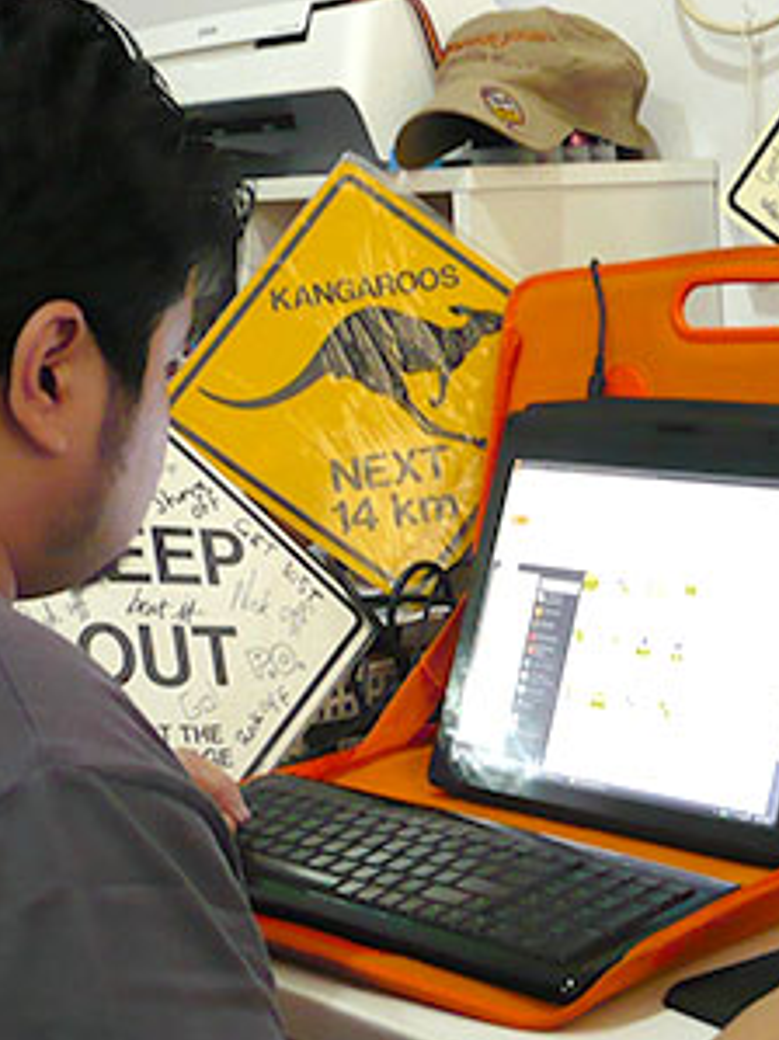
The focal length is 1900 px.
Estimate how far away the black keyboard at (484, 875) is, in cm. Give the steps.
Edges: (245, 788), (708, 906)
True span ≈ 27.2 cm
Span in pixels = √((708 − 245)² + (906 − 788)²) = 478 px
Depth = focal length × true span / span in pixels = 1900 × 27.2 / 478 = 108.1 cm
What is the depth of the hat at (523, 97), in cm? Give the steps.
Edges: (394, 144), (651, 133)
True span ≈ 22.8 cm
Span in pixels = √((651 − 394)² + (144 − 133)²) = 257 px
Depth = focal length × true span / span in pixels = 1900 × 22.8 / 257 = 168.6 cm
